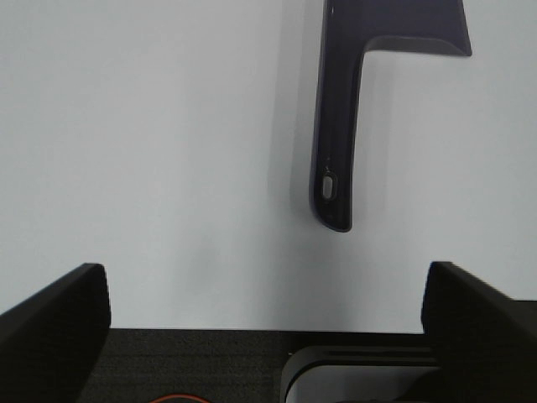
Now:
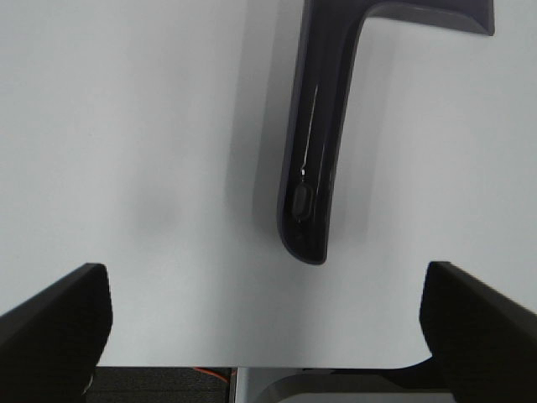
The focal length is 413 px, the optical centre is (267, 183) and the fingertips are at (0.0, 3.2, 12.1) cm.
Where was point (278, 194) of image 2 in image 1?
[309, 184]
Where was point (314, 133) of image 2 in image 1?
[334, 138]
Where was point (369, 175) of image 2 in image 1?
[383, 171]
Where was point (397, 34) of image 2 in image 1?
[394, 62]
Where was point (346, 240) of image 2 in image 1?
[369, 220]
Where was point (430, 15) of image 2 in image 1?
[415, 42]
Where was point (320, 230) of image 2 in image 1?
[345, 206]
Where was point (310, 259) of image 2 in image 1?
[338, 228]
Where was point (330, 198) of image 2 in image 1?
[350, 184]
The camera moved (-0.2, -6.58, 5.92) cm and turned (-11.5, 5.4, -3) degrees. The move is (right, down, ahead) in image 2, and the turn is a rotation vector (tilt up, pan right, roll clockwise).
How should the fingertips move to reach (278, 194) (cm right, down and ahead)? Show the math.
In image 1: (309, 184)
Lens distortion: small
Corrected for the turn = (309, 184) rotated by (11.5, -5.4, 3) degrees = (272, 101)
Parallax in y = 101 − 194 = -93 px
Pixels from centre = 101 − 183 = -82 px
Depth = (focal length × move down − pixels from centre × move ahead) / parallax = (413 × (-6.58) − (-82) × 5.92) / (-93) = (-2717.54 − (-485.44)) / (-93) = -2232.1 / (-93) = 24.0 cm
Right of the camera = (x − centre x) × depth / focal length = (278 − 267) × 24.0 / 413 = 0.6 cm
Down from the camera = (y − centre y) × depth / focal length = (194 − 183) × 24.0 / 413 = 0.6 cm
From the fingertips = (right, down, depth) − fingertips = (0.6, 0.6, 24.0) − (0.0, 3.2, 12.1) = (0.6, -2.6, 11.9) cm
Is that point where the fingertips would close? no
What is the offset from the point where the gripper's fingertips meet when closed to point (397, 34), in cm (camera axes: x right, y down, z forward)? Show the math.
In image 1: (394, 62)
Lens distortion: small
Corrected for the turn = (394, 62) rotated by (11.5, -5.4, 3) degrees = (370, -24)
Parallax in y = -24 − 34 = -58 px
Pixels from centre = -24 − 183 = -207 px
Depth = (focal length × move down − pixels from centre × move ahead) / parallax = (413 × (-6.58) − (-207) × 5.92) / (-58) = (-2717.54 − (-1225.44)) / (-58) = -1492.1 / (-58) = 25.7 cm
Right of the camera = (x − centre x) × depth / focal length = (397 − 267) × 25.7 / 413 = 8.1 cm
Down from the camera = (y − centre y) × depth / focal length = (34 − 183) × 25.7 / 413 = -9.3 cm
From the fingertips = (right, down, depth) − fingertips = (8.1, -9.3, 25.7) − (0.0, 3.2, 12.1) = (8.1, -12.5, 13.6) cm
Is that point where the fingertips would close? no
